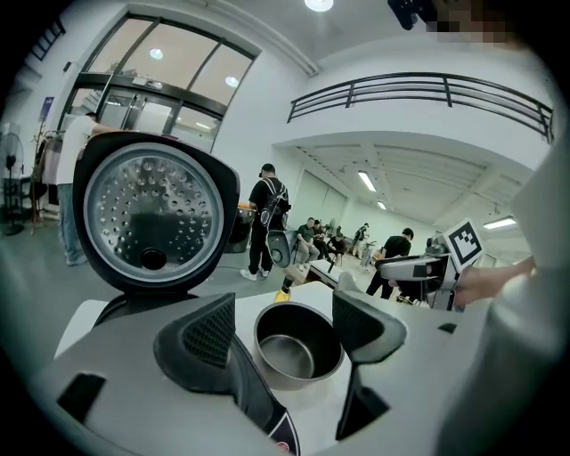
[request] What depth does the camera see the surface at (361, 242) at? No need to be exact. Answer in a sentence.
[reply] The image puts the surface at (361, 242) at a depth of 4.8 meters.
[request] The surface at (193, 243) is how far from the camera? No need to be exact. Answer in a sentence.
[reply] The surface at (193, 243) appears at a camera distance of 0.2 meters.
[request] In this picture, how far from the camera is the surface at (264, 274)? No need to be exact. Answer in a sentence.
[reply] From the lens, the surface at (264, 274) is about 2.0 meters away.
[request] does the surface at (312, 223) sit closer to the lens than the surface at (181, 187) does
(Y/N)
[reply] N
